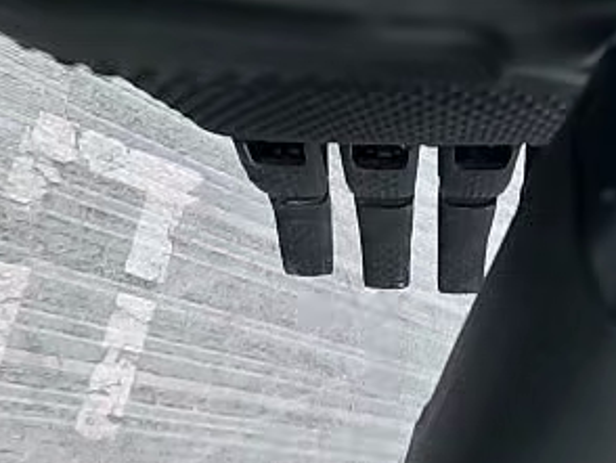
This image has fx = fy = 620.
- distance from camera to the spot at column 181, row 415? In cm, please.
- 69.4 centimetres
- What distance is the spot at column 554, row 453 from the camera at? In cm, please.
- 4.5 centimetres
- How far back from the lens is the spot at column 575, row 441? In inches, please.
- 1.7 inches
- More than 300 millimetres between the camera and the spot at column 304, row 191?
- nope
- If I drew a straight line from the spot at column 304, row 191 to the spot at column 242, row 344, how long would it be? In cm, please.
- 62.9 centimetres
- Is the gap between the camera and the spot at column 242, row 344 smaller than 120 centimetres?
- yep
